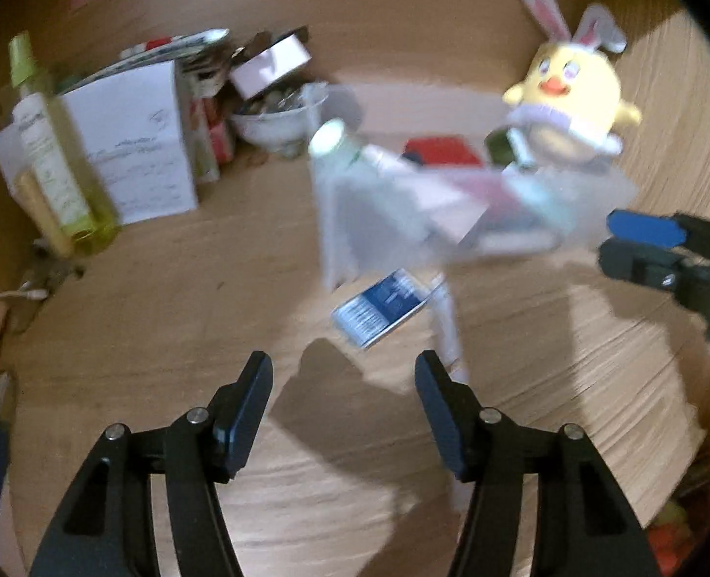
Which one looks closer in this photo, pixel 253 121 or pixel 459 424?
pixel 459 424

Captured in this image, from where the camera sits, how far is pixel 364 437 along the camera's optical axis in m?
0.13

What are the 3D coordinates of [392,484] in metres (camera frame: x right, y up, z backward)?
(0.017, -0.087, -0.112)

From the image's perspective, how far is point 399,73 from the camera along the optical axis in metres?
0.31

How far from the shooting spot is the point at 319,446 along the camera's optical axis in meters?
0.12

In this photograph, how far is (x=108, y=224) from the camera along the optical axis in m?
0.20

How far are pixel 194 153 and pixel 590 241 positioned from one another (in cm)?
36.2

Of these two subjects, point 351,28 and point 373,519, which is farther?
point 351,28

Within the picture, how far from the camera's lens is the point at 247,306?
16.8cm

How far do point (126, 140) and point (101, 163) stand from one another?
36 millimetres

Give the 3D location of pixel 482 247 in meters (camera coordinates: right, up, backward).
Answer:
(0.082, 0.026, -0.180)

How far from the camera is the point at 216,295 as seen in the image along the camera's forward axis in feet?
0.57

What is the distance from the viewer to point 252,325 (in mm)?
160

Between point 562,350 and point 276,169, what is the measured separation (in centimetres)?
28.0

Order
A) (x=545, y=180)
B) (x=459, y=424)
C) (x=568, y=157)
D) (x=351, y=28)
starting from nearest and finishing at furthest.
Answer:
(x=459, y=424)
(x=545, y=180)
(x=568, y=157)
(x=351, y=28)

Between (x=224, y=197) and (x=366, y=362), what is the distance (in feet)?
0.62

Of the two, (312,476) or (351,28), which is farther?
(351,28)

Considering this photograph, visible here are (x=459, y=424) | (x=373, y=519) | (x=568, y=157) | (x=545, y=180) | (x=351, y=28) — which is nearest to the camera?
(x=459, y=424)

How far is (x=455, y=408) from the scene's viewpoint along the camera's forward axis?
0.08m

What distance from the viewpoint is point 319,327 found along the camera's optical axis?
162 mm

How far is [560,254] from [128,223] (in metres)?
0.38

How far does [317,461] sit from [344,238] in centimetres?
10.7

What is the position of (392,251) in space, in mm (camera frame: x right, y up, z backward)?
(21, 20, -166)
